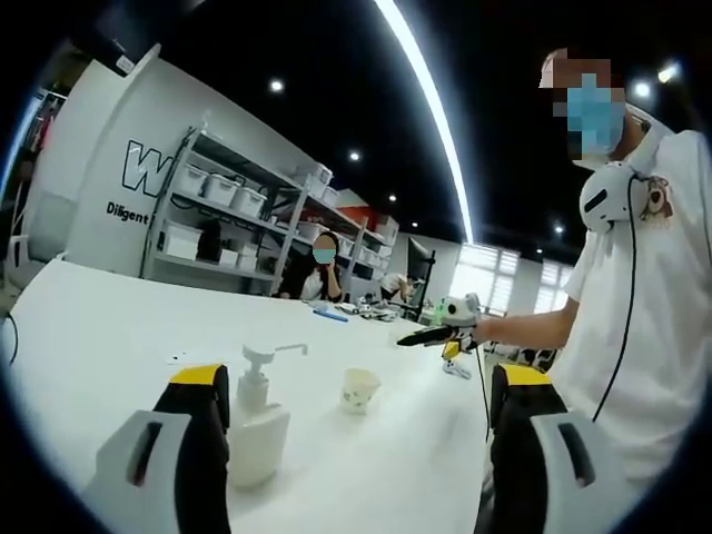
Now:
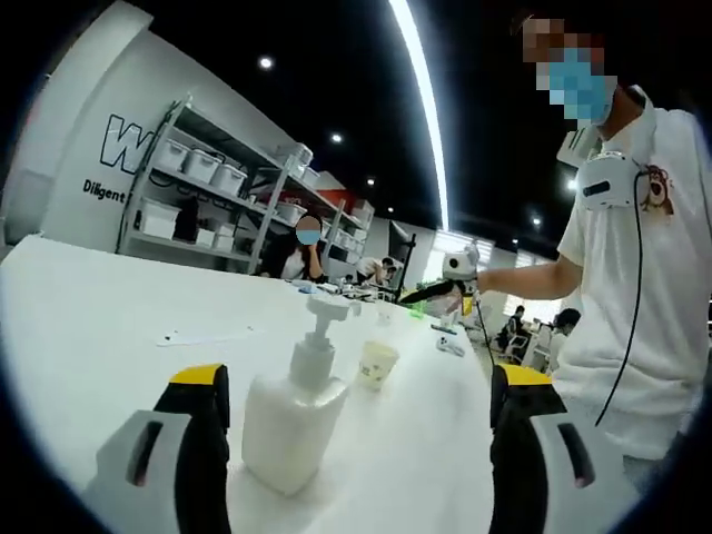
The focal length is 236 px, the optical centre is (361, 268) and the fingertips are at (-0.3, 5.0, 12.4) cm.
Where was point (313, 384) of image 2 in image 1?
[252, 407]
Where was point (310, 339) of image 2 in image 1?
[248, 375]
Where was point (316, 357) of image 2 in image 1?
[253, 388]
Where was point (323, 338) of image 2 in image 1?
[257, 375]
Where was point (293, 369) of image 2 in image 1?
[238, 395]
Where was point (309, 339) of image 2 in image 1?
[247, 375]
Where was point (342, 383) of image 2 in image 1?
[283, 408]
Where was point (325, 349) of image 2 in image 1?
[259, 383]
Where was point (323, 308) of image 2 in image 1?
[253, 356]
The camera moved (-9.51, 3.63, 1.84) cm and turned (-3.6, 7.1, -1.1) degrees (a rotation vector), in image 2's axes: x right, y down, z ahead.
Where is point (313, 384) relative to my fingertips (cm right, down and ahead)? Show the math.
Same point in image 1: (252, 407)
Lens distortion: too large to triangulate
Estimated depth ≈ 15.7 cm
Right of the camera ≈ -3.5 cm
Down from the camera ≈ 8.6 cm
Offset = (right, down, depth) - fingertips = (-3.5, 8.6, 15.7) - (-0.3, 5.0, 12.4) = (-3.2, 3.6, 3.3) cm
Between the fingers? no
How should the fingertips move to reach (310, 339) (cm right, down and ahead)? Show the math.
Same point in image 1: (248, 375)
Lens distortion: too large to triangulate
Estimated depth ≈ 16.6 cm
Right of the camera ≈ -3.7 cm
Down from the camera ≈ 5.3 cm
Offset = (right, down, depth) - fingertips = (-3.7, 5.3, 16.6) - (-0.3, 5.0, 12.4) = (-3.4, 0.3, 4.2) cm
Between the fingers? no
